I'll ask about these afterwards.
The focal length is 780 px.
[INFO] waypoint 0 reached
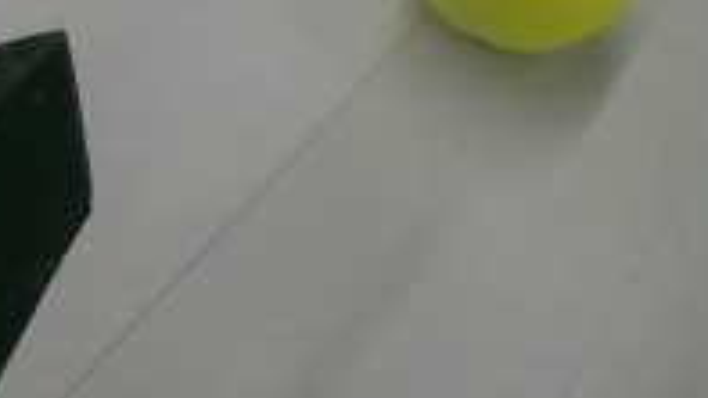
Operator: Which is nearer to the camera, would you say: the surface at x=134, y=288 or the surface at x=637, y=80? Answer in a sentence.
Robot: Between the surface at x=134, y=288 and the surface at x=637, y=80, the one more in the foreground is the surface at x=134, y=288.
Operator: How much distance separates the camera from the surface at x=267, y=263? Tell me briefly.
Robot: The surface at x=267, y=263 sits 7.9 inches from the camera.
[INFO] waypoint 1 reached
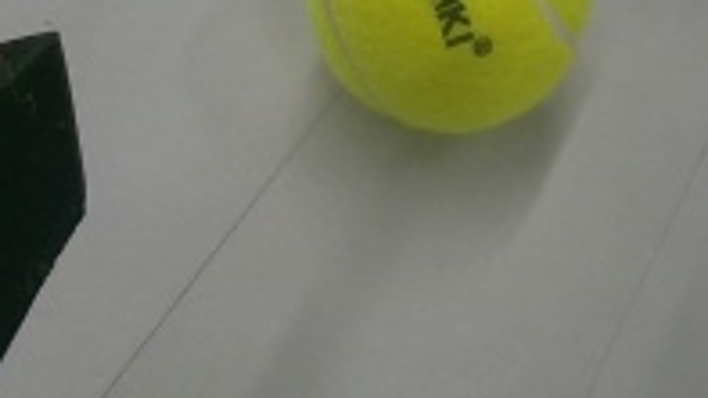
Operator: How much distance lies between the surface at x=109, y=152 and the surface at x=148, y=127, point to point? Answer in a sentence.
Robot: distance from the surface at x=109, y=152 to the surface at x=148, y=127 is roughly 0.5 inches
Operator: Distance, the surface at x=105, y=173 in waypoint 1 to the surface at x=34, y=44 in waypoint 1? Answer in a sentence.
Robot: The surface at x=105, y=173 in waypoint 1 and the surface at x=34, y=44 in waypoint 1 sit about 4.3 inches from each other.
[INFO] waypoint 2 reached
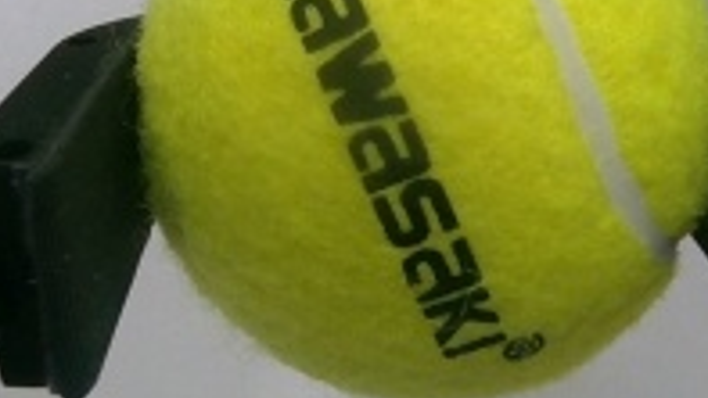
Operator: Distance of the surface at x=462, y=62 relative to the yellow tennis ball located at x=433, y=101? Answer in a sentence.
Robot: Measured point to point, the yellow tennis ball located at x=433, y=101 and the surface at x=462, y=62 are 0.2 inches apart.
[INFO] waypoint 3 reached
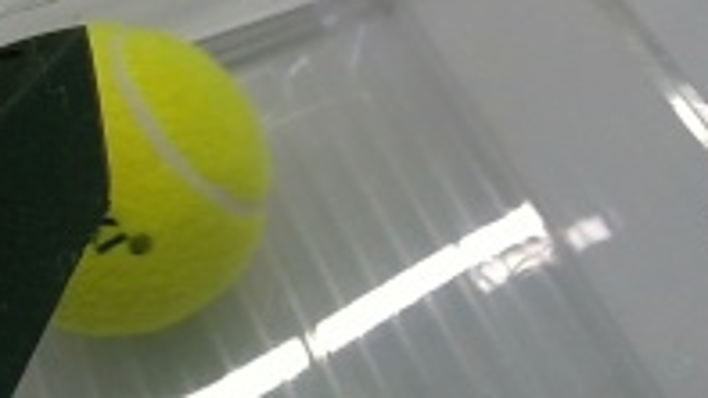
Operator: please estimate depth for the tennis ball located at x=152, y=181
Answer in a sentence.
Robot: The camera's distance to the tennis ball located at x=152, y=181 comes out to 5.7 inches.
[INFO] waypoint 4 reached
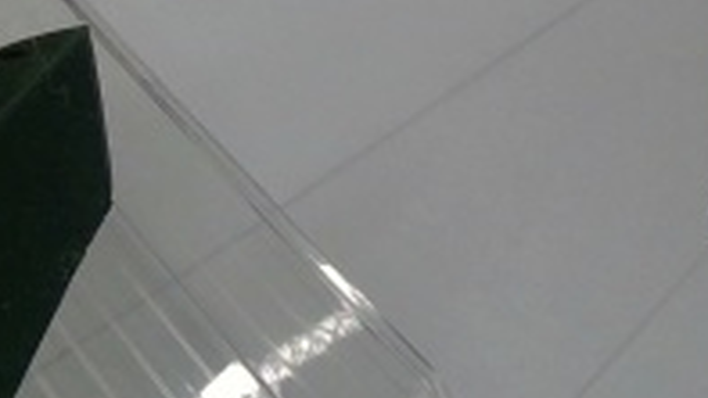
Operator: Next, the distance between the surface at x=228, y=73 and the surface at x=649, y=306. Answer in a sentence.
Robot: distance from the surface at x=228, y=73 to the surface at x=649, y=306 is roughly 5.7 inches
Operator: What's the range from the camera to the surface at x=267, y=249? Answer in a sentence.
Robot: Relative to the camera, the surface at x=267, y=249 sits at a depth of 8.5 inches.
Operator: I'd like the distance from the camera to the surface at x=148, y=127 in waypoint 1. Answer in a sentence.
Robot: The z-distance from the camera to the surface at x=148, y=127 in waypoint 1 is 7.9 inches.
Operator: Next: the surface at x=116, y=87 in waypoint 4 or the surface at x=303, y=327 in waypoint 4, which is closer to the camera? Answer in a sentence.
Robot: Of the surface at x=116, y=87 in waypoint 4 and the surface at x=303, y=327 in waypoint 4, the lower depth value goes to the surface at x=303, y=327 in waypoint 4.
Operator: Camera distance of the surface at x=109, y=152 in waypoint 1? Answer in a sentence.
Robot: The distance between the lens and the surface at x=109, y=152 in waypoint 1 is 7.8 inches.
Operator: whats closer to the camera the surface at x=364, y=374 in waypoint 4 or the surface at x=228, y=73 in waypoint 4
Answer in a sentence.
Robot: Between the surface at x=364, y=374 in waypoint 4 and the surface at x=228, y=73 in waypoint 4, the one more in the foreground is the surface at x=364, y=374 in waypoint 4.
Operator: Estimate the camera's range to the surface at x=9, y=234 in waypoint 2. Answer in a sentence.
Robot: From the lens, the surface at x=9, y=234 in waypoint 2 is about 3.0 inches away.
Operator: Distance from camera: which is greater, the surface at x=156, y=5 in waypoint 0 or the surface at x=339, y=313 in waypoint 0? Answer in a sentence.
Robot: Given the surface at x=156, y=5 in waypoint 0 and the surface at x=339, y=313 in waypoint 0, the farther one from the lens is the surface at x=156, y=5 in waypoint 0.
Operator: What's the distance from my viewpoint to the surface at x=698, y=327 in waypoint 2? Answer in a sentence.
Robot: The depth of the surface at x=698, y=327 in waypoint 2 is 9.5 inches.
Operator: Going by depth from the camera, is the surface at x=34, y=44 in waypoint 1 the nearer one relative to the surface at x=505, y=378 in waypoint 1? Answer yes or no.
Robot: yes
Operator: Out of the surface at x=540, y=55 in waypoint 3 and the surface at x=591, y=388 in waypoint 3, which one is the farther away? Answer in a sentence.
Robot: Ranking the surface at x=540, y=55 in waypoint 3 and the surface at x=591, y=388 in waypoint 3 by depth, the farther comes out as the surface at x=540, y=55 in waypoint 3.
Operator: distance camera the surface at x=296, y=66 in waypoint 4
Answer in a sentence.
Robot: Measured from the camera, the surface at x=296, y=66 in waypoint 4 is 10.0 inches away.
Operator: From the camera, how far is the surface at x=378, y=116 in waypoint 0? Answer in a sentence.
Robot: From where the picture was taken, the surface at x=378, y=116 in waypoint 0 is about 8.8 inches away.
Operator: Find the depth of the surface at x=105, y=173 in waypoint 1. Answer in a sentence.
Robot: From the lens, the surface at x=105, y=173 in waypoint 1 is about 7.7 inches away.
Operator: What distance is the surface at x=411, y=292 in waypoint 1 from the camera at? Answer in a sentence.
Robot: The distance from the camera to the surface at x=411, y=292 in waypoint 1 is 7.5 inches.
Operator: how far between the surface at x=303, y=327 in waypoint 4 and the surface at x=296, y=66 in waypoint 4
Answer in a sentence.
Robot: distance from the surface at x=303, y=327 in waypoint 4 to the surface at x=296, y=66 in waypoint 4 is roughly 3.6 inches
